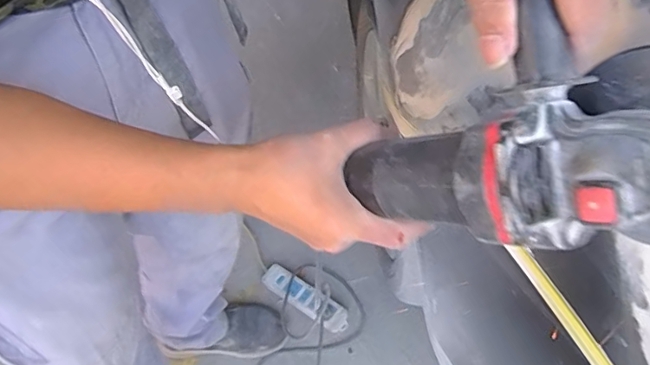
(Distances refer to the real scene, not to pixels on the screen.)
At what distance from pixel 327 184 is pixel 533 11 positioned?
0.17m

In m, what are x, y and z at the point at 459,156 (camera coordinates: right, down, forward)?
(0.071, -0.013, 0.265)

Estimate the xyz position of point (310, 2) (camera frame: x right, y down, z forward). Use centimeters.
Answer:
(-5.0, -62.7, 175.4)

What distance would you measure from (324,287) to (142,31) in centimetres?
74.0

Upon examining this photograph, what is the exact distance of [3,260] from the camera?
442 mm

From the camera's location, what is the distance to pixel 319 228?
0.35m

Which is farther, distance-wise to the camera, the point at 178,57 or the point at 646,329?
the point at 178,57

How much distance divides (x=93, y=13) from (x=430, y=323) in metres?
0.52

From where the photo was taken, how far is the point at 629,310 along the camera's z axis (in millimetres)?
326

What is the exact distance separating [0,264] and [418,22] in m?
0.46

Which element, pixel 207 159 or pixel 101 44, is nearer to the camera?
pixel 207 159

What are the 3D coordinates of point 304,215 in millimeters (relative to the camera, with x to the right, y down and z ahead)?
(-14, 23, 346)

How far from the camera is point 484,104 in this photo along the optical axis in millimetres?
438

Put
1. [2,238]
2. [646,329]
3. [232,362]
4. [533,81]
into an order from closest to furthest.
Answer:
[533,81]
[646,329]
[2,238]
[232,362]

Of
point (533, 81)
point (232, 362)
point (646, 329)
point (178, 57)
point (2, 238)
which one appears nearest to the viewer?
point (533, 81)

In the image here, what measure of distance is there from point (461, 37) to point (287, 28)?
1305 mm

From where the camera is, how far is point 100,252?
541 millimetres

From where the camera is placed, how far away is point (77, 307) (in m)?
0.52

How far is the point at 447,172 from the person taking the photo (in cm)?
27.7

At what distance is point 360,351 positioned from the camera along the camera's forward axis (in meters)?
1.03

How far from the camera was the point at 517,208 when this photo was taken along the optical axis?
0.24 meters

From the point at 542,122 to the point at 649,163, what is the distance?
49mm

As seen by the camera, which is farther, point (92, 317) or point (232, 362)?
point (232, 362)
